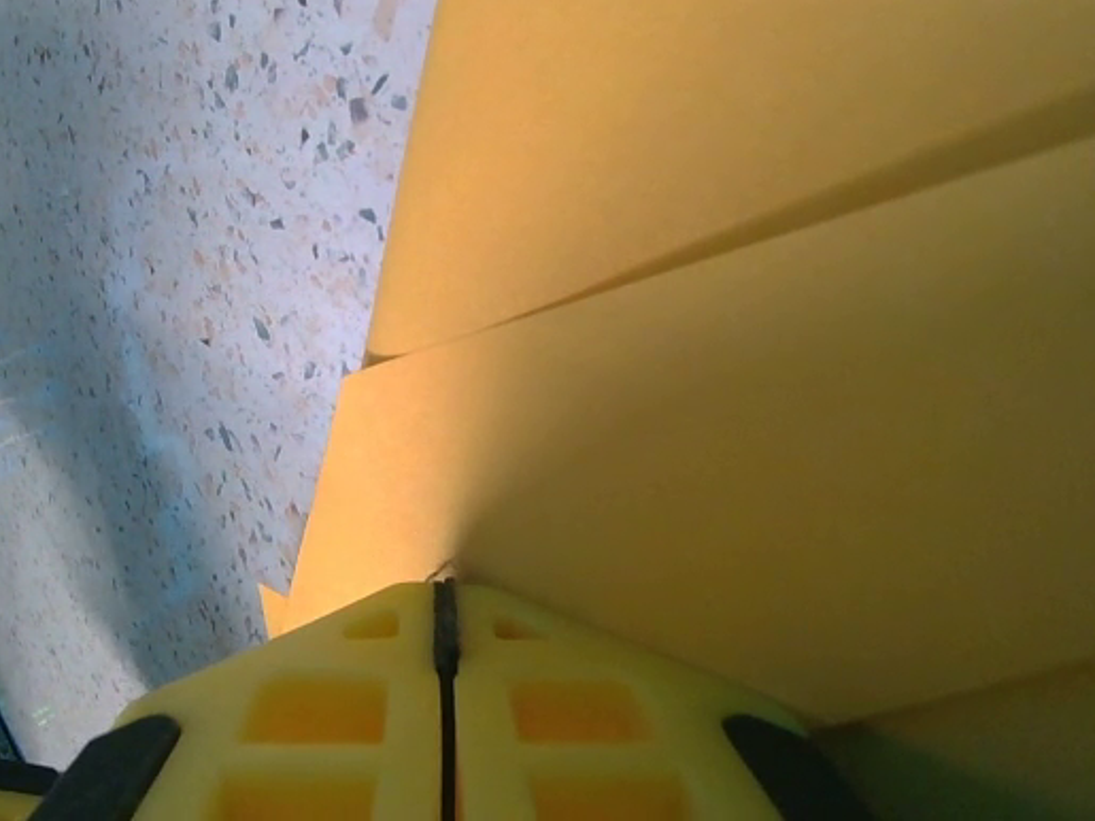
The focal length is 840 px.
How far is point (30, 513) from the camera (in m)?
0.266
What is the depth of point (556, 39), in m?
0.069
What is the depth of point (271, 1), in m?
0.102
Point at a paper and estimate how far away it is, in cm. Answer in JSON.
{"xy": [804, 460], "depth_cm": 6.0}
